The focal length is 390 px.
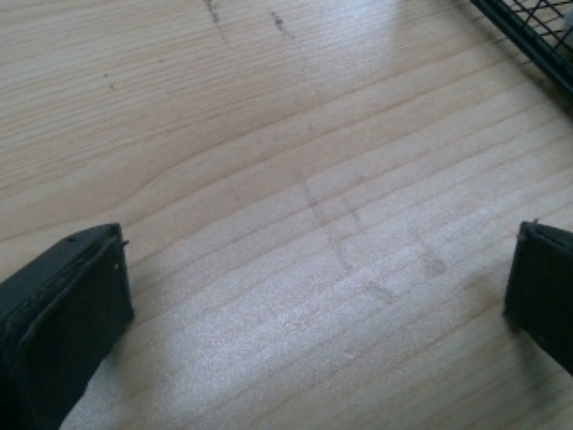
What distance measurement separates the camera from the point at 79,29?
139mm

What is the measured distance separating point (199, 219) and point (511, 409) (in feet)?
0.28

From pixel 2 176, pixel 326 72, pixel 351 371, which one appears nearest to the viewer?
pixel 351 371

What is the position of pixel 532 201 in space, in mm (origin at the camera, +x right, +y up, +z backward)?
(69, 4, -111)

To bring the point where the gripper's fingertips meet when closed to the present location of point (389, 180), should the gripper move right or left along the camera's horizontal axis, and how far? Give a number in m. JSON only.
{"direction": "right", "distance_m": 0.023}

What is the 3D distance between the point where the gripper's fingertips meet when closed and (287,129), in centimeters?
3.5

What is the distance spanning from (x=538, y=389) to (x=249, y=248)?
75 mm

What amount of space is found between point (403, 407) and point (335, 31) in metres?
0.12

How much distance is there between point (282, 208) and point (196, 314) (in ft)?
0.12

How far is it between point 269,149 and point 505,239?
0.230ft

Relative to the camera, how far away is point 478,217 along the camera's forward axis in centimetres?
10.8

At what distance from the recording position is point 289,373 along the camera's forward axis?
89mm

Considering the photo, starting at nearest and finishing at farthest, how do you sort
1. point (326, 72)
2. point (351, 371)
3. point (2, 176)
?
1. point (351, 371)
2. point (2, 176)
3. point (326, 72)

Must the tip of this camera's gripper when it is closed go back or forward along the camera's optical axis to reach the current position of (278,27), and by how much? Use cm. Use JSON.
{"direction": "forward", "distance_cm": 2.7}

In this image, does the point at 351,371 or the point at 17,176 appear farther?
the point at 17,176

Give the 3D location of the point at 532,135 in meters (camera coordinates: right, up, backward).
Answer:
(0.076, 0.025, -0.121)

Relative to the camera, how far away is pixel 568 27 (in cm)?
12.5

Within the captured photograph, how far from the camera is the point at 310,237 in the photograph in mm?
104

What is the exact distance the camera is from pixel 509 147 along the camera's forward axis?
0.12 metres

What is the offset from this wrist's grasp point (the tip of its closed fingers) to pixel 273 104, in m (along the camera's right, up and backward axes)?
(-0.011, 0.043, -0.011)

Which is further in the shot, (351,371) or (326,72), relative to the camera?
(326,72)

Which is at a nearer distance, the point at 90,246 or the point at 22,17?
the point at 90,246

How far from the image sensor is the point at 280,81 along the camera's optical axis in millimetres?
129

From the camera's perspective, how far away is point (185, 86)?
0.13 meters

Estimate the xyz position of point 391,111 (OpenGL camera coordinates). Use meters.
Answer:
(0.033, 0.033, -0.124)

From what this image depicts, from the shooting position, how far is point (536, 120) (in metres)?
0.12
